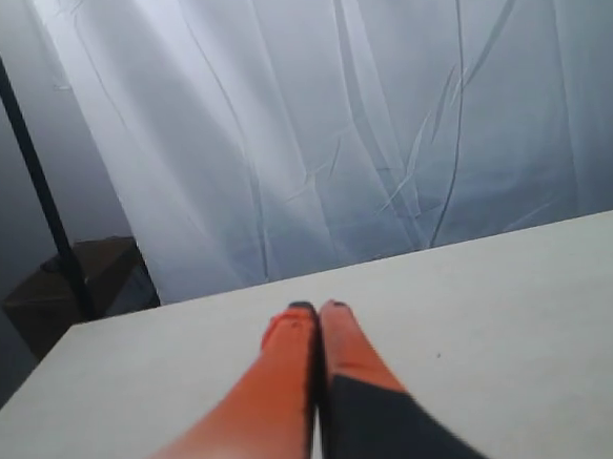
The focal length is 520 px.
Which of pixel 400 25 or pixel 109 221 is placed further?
pixel 109 221

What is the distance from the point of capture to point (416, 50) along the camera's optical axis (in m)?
0.76

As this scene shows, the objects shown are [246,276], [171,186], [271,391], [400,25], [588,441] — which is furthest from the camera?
[246,276]

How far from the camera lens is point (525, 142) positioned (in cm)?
81.6

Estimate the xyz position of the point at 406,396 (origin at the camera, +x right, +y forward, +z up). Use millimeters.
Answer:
(15, 82, -26)

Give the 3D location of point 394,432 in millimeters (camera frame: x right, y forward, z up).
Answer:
(12, 71, -27)

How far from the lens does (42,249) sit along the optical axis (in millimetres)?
1012

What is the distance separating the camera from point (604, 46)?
0.75 meters

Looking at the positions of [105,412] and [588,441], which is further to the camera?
[105,412]

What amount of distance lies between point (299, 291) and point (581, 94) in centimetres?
52.4

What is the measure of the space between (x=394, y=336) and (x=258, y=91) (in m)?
0.43

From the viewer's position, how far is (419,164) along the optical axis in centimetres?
84.0

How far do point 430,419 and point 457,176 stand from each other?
812 mm

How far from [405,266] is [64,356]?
0.47 metres

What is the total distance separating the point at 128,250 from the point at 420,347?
26.53 inches

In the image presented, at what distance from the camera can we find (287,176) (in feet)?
2.79

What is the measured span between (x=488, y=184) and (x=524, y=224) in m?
0.10

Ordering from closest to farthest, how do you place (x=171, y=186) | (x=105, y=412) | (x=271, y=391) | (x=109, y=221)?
(x=271, y=391), (x=105, y=412), (x=171, y=186), (x=109, y=221)

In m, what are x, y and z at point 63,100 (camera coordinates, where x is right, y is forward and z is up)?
(-0.409, 0.877, 0.219)

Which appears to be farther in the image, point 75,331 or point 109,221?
point 109,221

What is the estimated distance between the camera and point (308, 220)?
878 mm

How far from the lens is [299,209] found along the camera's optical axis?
34.27 inches

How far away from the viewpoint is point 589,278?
58.8cm
